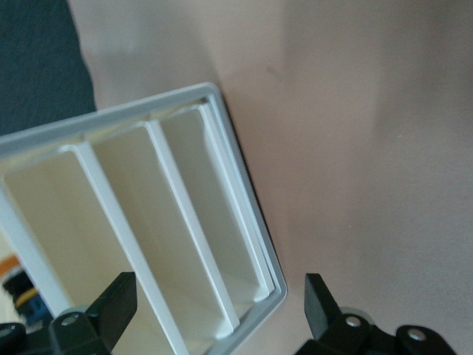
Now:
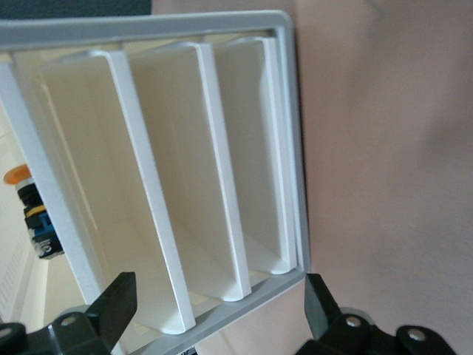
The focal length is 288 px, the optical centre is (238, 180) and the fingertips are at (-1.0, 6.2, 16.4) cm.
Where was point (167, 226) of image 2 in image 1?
[151, 280]
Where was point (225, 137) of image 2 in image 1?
[185, 192]
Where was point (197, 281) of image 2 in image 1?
[189, 328]
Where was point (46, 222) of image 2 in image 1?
[36, 306]
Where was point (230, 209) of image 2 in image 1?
[203, 251]
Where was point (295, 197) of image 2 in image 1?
[257, 226]
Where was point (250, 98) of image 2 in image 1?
[199, 154]
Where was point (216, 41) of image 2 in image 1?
[161, 116]
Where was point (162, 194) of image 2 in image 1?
[141, 252]
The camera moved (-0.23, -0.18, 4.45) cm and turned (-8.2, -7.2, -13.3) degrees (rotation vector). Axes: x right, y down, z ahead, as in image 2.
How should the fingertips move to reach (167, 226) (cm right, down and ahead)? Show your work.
Same point in image 1: (151, 280)
Lens distortion: small, but the parallax is too slight for a reliable depth
Depth by eye ≈ 23.9 cm
Right of the camera = (x − centre x) × depth ÷ focal length = (167 − 238) × 23.9 ÷ 288 = -5.9 cm
Down from the camera = (y − centre y) × depth ÷ focal length = (226 − 180) × 23.9 ÷ 288 = 3.8 cm
Offset = (right, down, depth) − fingertips = (-5.9, 3.8, 23.9) − (-1.0, 6.2, 16.4) = (-4.9, -2.4, 7.5) cm
Is that point where the fingertips would close? no
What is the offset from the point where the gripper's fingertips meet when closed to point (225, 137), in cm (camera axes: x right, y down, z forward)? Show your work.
Same point in image 1: (185, 192)
Lens distortion: small
Corrected for the turn = (185, 192) rotated by (8.2, 7.2, 13.3) degrees = (225, 143)
Shift in y = 143 − 137 = 6 px, too small to triangulate
Depth by eye ≈ 25.3 cm
Right of the camera = (x − centre x) × depth ÷ focal length = (225 − 238) × 25.3 ÷ 288 = -1.1 cm
Down from the camera = (y − centre y) × depth ÷ focal length = (137 − 180) × 25.3 ÷ 288 = -3.8 cm
Offset = (right, down, depth) − fingertips = (-1.1, -3.8, 25.3) − (-1.0, 6.2, 16.4) = (-0.1, -10.0, 8.9) cm
Is that point where the fingertips would close? no
